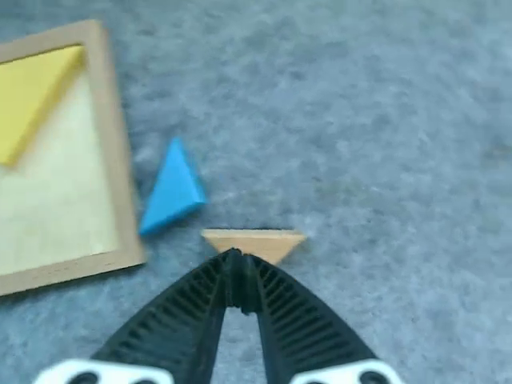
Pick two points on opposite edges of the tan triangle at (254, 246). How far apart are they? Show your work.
True size: about 3.9 cm
Endpoints: (211, 245), (295, 247)
Apparent size = sqrt((295 - 211)^2 + (247 - 245)^2) = 84 px
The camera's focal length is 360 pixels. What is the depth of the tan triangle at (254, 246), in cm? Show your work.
Distance = focal length * true size / apparent size = 360 * 3.9 / 84 = 16.7 cm
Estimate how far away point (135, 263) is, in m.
0.167
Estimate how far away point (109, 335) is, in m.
0.175
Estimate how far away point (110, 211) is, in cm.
17.2
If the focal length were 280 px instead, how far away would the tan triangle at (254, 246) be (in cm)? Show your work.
Distance = focal length * true size / apparent size = 280 * 3.9 / 84 = 13.0 cm
